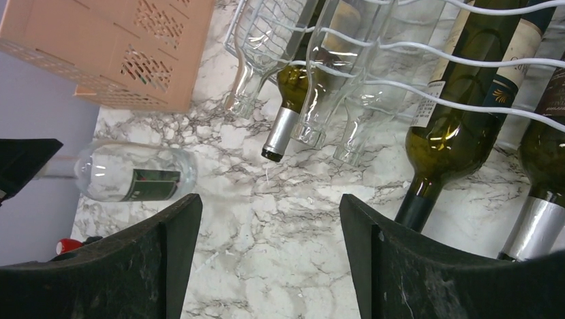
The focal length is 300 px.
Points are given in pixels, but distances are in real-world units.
The estimated distance from the spot at pixel 96,121 to the spot at pixel 281,34 is 66.8 cm.
The spot at pixel 500,180 and the spot at pixel 96,121 differ in depth, and the closer of them is the spot at pixel 500,180.
In camera coordinates, the spot at pixel 281,34 has a depth of 30.4 cm.
